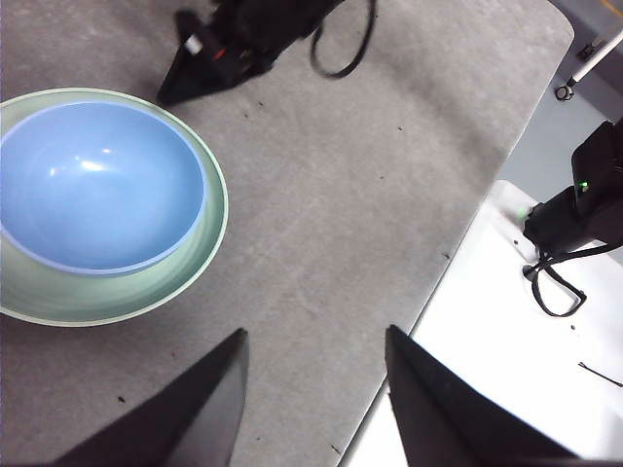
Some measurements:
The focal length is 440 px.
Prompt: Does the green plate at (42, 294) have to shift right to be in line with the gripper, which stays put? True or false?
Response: true

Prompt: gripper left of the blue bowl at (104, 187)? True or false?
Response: false

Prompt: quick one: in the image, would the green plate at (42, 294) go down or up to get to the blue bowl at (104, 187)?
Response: up

